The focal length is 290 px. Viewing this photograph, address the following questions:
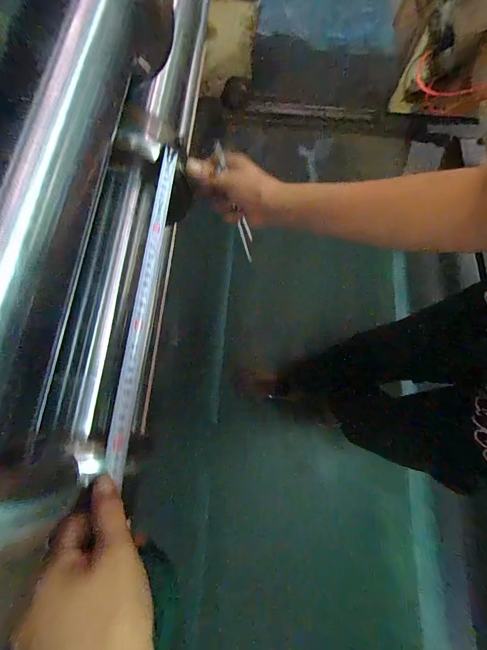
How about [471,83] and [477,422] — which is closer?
[477,422]

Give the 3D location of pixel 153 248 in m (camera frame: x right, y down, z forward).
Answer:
(-0.090, -0.076, 0.284)

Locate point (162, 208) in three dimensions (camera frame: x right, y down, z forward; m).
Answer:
(-0.084, -0.120, 0.296)

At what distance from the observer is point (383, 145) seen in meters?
1.337

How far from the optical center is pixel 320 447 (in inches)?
30.27

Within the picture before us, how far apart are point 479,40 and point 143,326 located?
149.6 centimetres

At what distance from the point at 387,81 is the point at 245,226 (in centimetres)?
130.9

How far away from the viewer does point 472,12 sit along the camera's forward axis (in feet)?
2.977

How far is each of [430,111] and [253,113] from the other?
74.3 cm

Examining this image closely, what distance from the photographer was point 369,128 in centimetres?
131.4

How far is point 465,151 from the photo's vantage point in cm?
126.6

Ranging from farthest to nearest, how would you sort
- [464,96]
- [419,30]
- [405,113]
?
[405,113], [464,96], [419,30]

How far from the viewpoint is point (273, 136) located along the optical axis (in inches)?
54.04

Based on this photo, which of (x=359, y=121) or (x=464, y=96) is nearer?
(x=464, y=96)

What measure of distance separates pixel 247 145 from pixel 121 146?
1.325m

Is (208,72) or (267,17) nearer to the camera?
(208,72)

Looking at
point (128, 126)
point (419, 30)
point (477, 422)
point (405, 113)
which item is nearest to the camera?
point (128, 126)

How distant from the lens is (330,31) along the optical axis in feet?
5.322

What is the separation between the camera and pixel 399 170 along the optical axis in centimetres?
139.1

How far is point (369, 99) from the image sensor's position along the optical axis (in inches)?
48.88

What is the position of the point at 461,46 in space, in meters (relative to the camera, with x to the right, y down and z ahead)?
(0.750, -0.962, 0.992)

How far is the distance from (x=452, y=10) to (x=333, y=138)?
1.733ft

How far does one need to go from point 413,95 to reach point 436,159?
0.295 m
